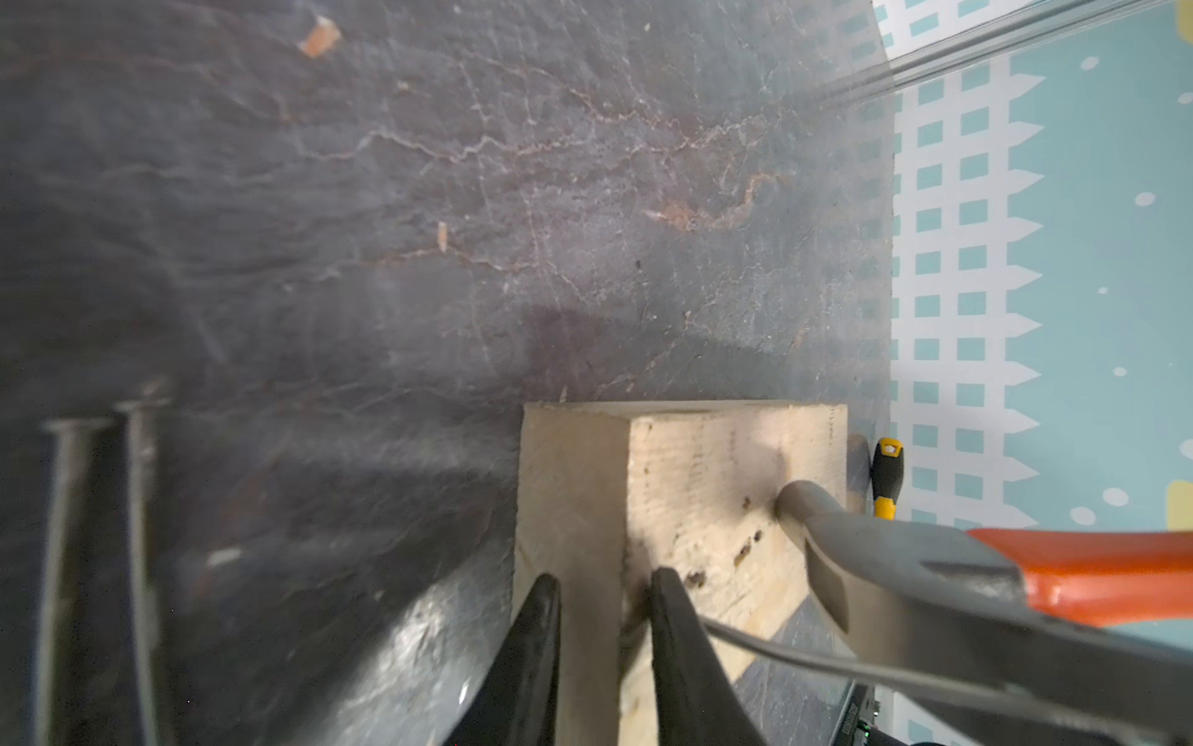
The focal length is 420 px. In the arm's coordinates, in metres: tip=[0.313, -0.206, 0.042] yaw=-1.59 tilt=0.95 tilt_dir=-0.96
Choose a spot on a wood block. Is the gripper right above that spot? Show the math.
Wood block: pixel (709, 464)
Where the gripper would land: (602, 597)
Offset right in the picture ≈ 0.035 m
Offset up in the picture ≈ 0.024 m
Picture right, in the arm's axes = (cos(yaw), sin(yaw)) = (cos(-1.59), sin(-1.59)) = (-0.019, -1.000)
Picture up, in the arm's axes = (-sin(yaw), cos(yaw)) = (1.000, -0.019)
Move = offset right * picture right + offset up * picture up = 0.035 * (-0.019, -1.000) + 0.024 * (1.000, -0.019) = (0.023, -0.035) m
Goal = tip + move = (0.313, -0.206) + (0.023, -0.035) = (0.336, -0.241) m
Length of the move = sqrt(0.023^2 + (-0.035)^2) = 0.042 m
Lined up (within 0.02 m)? 0.042 >= 0.02, so no
